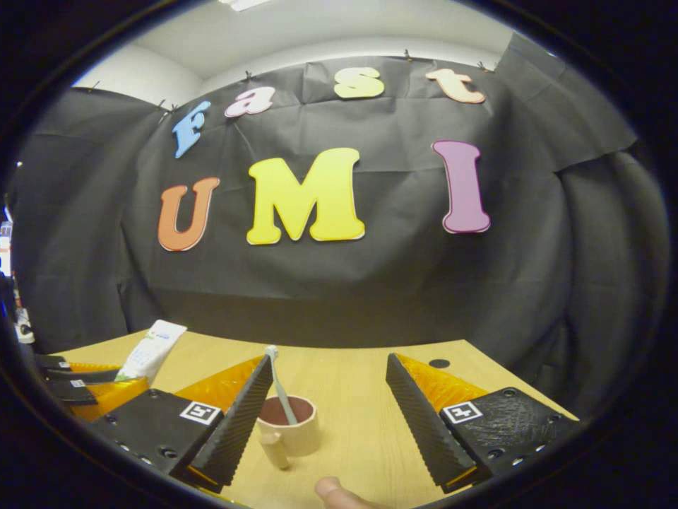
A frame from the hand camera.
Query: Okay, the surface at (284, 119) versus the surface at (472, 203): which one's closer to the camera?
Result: It looks like the surface at (472, 203) is nearer.
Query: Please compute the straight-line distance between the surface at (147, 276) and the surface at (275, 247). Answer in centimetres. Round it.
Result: 58 cm or so.
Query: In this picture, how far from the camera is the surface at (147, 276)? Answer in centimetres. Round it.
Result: The surface at (147, 276) sits about 66 cm away.
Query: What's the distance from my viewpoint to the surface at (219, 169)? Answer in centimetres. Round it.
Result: 70 cm or so.
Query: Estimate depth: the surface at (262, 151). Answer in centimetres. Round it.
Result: Estimated at 69 cm.
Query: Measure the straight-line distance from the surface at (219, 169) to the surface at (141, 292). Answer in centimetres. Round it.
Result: Just about 61 cm.
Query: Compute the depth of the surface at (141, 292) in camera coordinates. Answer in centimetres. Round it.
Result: Roughly 60 cm.
